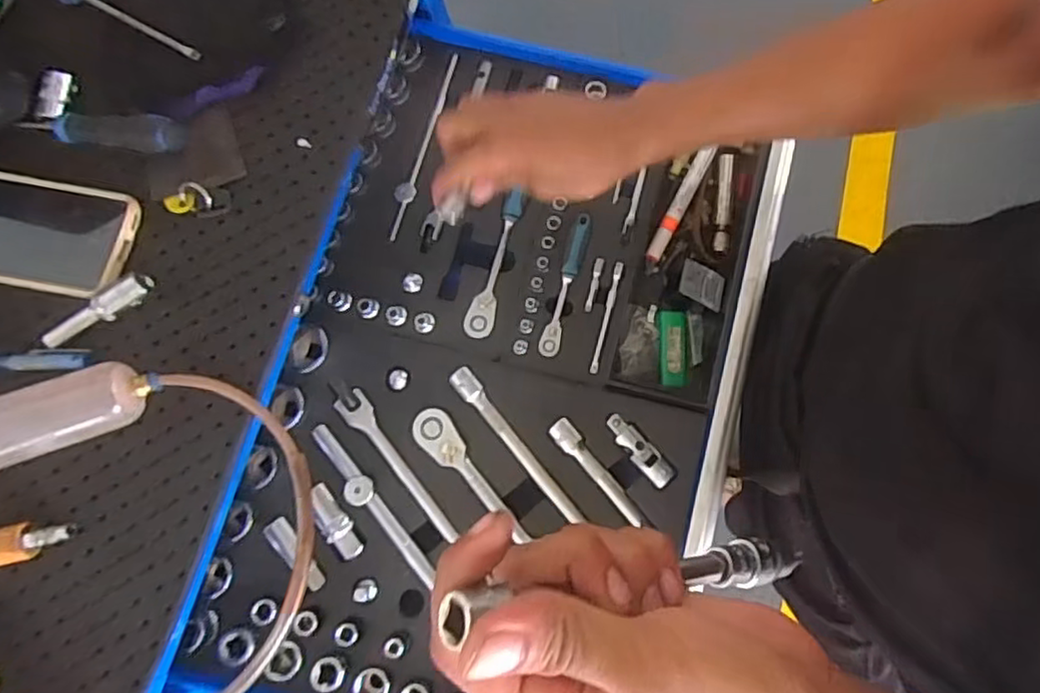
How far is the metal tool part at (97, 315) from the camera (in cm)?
48.8
